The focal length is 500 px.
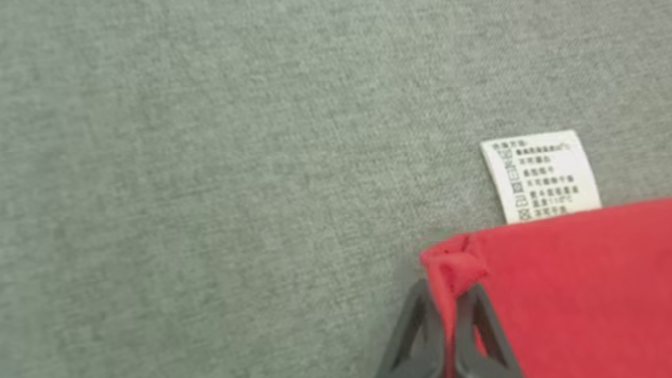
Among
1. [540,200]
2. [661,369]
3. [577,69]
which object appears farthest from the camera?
[577,69]

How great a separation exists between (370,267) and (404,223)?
13 mm

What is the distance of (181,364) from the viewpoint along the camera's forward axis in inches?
3.72

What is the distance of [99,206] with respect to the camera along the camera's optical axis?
4.25 inches

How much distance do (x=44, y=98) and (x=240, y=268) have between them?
0.056m

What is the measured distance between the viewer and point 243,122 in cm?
12.0

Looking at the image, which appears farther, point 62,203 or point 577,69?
point 577,69

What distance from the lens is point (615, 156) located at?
0.407 ft

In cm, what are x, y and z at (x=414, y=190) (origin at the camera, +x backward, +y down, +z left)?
(-11.4, 0.0, -1.8)

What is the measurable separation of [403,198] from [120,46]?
7.2 centimetres

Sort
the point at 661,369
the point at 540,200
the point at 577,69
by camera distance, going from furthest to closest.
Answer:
1. the point at 577,69
2. the point at 540,200
3. the point at 661,369

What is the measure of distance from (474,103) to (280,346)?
0.253ft

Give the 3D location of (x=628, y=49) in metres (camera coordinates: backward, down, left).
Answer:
(-0.143, -0.043, -0.088)

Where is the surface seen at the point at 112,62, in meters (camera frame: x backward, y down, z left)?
(-0.125, -0.027, 0.048)

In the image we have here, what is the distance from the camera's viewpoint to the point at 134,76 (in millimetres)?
123

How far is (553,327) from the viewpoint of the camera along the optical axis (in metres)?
0.098

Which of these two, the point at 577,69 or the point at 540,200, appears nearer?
the point at 540,200

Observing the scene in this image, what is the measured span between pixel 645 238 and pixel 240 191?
0.096 meters

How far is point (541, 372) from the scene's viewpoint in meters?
0.093

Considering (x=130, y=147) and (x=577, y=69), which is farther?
(x=577, y=69)

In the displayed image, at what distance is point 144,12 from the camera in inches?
5.19

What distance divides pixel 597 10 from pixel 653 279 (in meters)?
0.088

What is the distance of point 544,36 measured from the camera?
0.462ft
